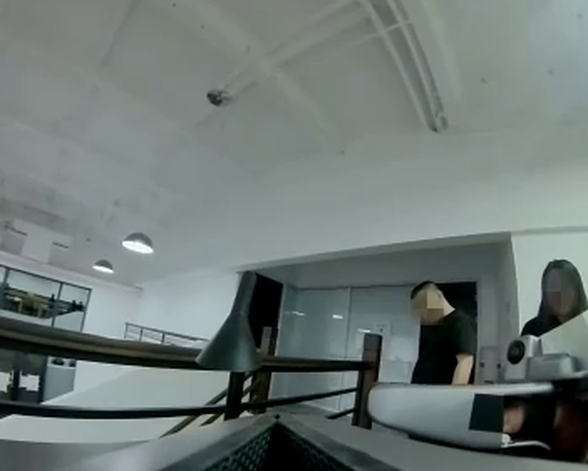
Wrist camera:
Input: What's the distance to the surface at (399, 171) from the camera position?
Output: It's about 275.0 cm away.
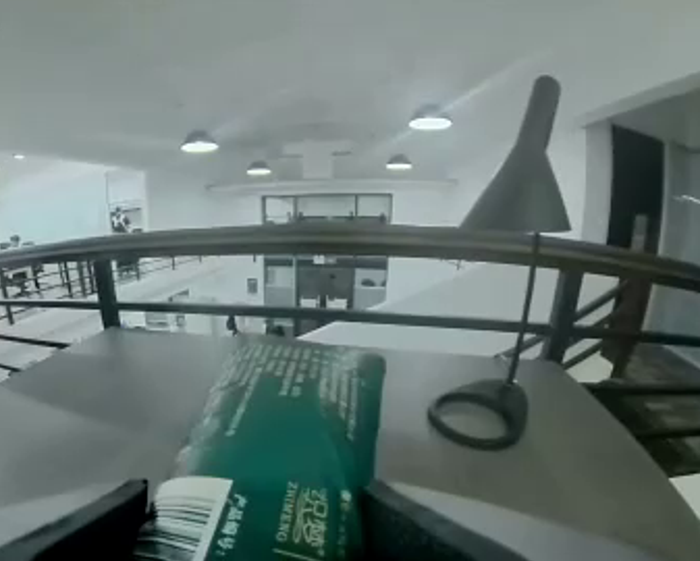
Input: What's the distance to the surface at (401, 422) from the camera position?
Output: It's about 46.4 cm away.
